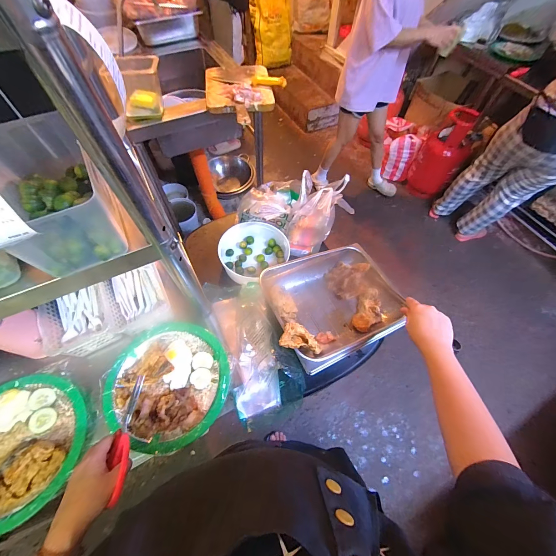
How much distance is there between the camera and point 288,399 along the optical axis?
632 mm

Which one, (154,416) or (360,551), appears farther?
(154,416)

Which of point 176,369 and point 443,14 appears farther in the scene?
point 443,14

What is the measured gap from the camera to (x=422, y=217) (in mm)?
1861

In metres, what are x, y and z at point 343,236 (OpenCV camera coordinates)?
(0.460, -0.291, 1.850)

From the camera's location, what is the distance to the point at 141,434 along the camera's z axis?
509 mm

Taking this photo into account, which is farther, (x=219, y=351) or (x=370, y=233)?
(x=370, y=233)

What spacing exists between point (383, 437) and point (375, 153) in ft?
5.435

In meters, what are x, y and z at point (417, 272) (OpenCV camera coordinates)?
(0.947, -0.035, 1.791)

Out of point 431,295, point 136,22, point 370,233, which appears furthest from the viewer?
point 370,233

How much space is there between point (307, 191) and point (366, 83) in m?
0.939

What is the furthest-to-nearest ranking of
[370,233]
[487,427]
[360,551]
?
1. [370,233]
2. [487,427]
3. [360,551]

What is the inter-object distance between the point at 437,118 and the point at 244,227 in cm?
175.5

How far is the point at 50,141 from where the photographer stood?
44.0 centimetres

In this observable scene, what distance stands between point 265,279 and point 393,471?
1128 millimetres

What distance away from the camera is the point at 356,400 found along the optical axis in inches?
51.73

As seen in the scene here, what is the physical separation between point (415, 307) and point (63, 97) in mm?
567

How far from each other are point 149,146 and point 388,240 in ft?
5.672

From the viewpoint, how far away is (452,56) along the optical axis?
1.964m

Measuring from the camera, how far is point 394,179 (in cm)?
201.2

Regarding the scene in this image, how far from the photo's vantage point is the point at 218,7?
1.332m

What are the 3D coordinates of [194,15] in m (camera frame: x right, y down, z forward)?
(-0.373, -1.166, 1.175)

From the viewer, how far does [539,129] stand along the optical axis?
116.4cm
